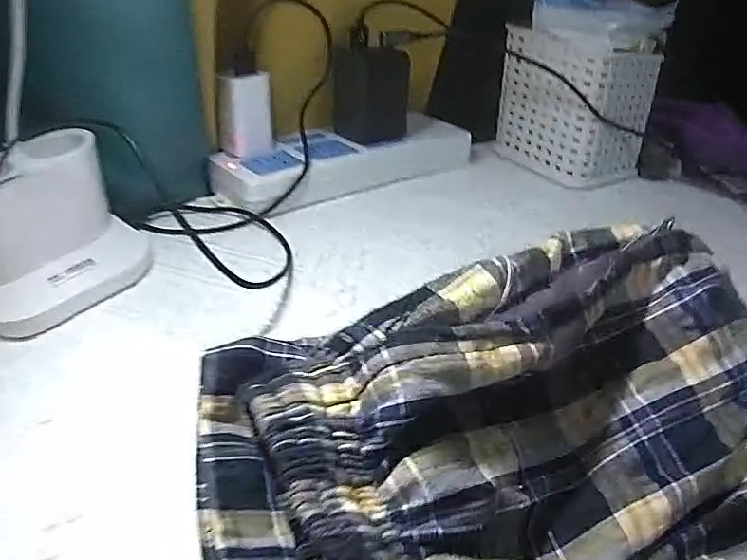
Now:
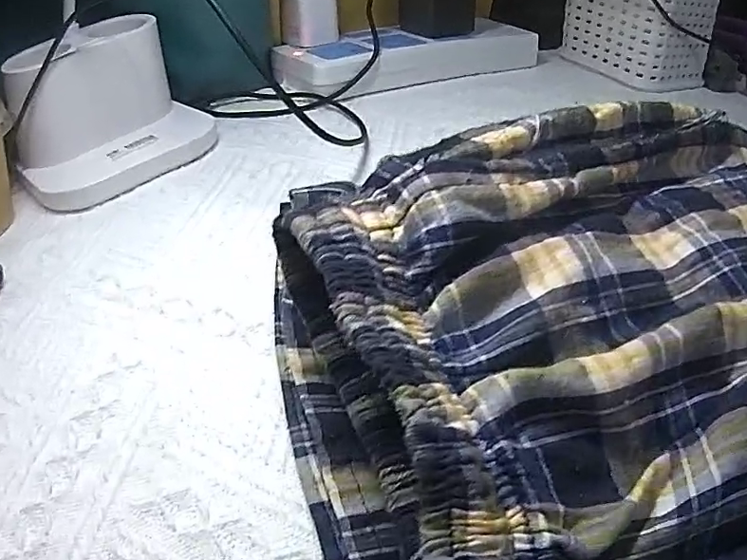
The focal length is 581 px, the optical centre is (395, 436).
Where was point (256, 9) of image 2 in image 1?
[192, 122]
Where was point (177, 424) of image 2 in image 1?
out of view
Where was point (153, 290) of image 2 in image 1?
[90, 439]
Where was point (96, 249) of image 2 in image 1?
[39, 386]
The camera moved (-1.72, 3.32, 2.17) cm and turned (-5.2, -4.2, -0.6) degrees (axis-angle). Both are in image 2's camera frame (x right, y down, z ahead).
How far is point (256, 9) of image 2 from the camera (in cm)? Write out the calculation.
In image 1: (192, 122)
Lens distortion: too large to triangulate
Depth ≈ 26.7 cm
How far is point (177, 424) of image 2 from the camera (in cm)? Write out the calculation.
In image 1: out of view, so can't triangulate
Depth ≈ 15.7 cm
